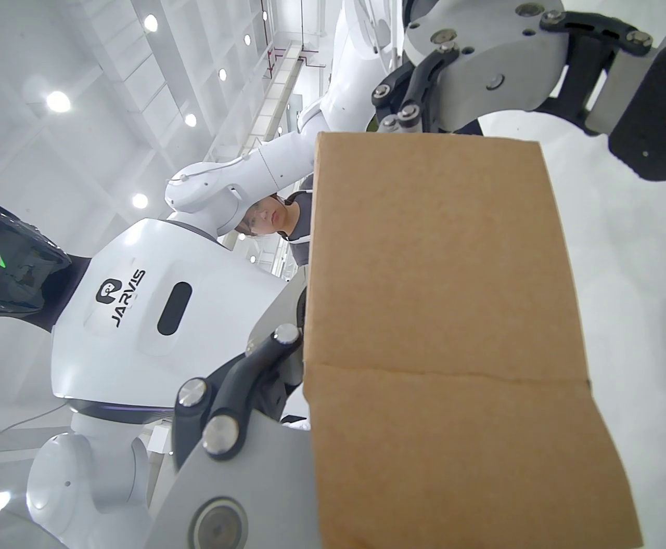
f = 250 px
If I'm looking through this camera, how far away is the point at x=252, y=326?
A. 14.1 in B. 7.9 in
A.
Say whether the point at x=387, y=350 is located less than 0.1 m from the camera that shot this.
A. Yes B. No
A.
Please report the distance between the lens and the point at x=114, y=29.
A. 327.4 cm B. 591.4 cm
A.
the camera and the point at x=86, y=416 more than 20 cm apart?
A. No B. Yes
B.
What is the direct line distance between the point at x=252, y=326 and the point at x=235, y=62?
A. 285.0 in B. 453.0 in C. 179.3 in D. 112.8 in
A.
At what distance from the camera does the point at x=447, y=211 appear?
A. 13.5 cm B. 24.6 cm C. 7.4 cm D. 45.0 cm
C.
